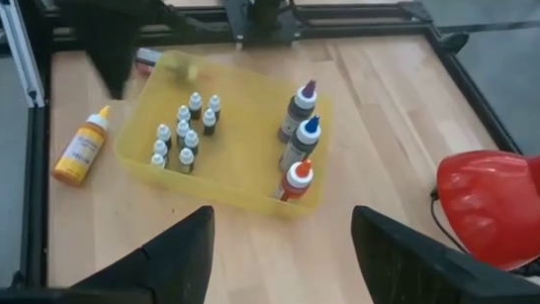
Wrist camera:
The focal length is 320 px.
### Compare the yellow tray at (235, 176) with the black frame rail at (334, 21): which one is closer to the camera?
the yellow tray

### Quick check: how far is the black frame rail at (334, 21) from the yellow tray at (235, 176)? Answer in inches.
16.0 inches

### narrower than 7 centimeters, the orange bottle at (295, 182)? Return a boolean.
true

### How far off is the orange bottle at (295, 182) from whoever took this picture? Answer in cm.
36.2 centimeters

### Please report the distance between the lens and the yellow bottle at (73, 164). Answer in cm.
39.2 centimeters

